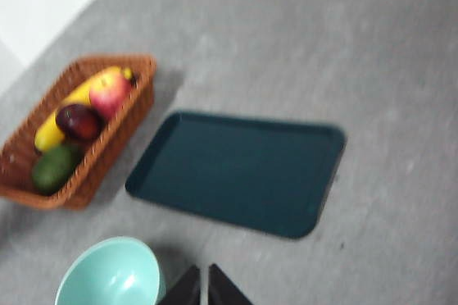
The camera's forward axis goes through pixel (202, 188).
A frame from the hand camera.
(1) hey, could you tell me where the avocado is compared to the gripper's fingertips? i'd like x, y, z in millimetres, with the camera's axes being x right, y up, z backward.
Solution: (-200, 59, -387)
